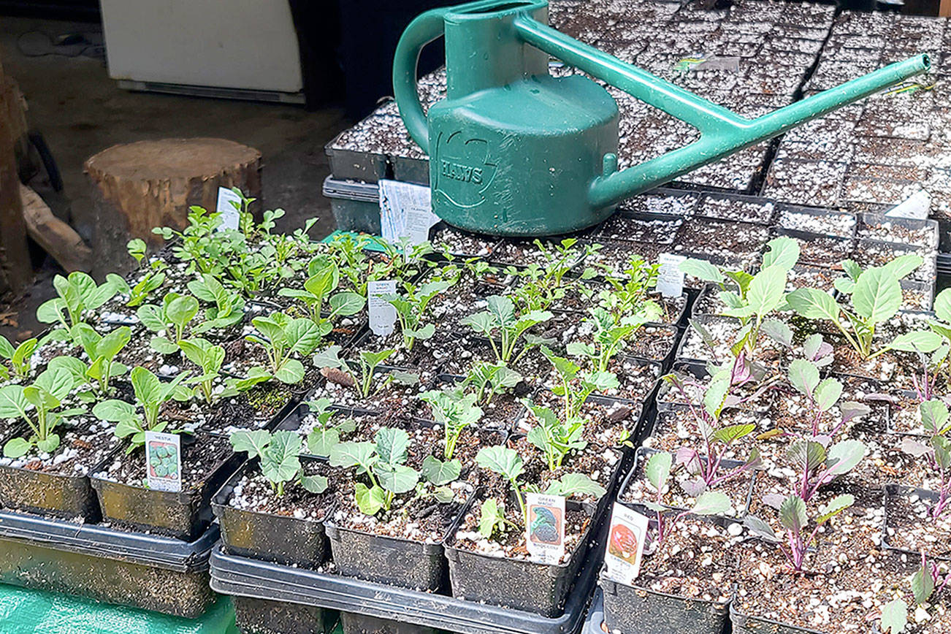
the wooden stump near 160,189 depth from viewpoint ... 2.16 metres
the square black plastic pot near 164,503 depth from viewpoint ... 1.25 metres
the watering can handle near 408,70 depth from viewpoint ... 1.64 metres
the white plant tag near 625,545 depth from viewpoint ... 1.13 metres
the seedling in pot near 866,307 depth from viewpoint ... 1.34 metres
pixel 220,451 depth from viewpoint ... 1.30 metres
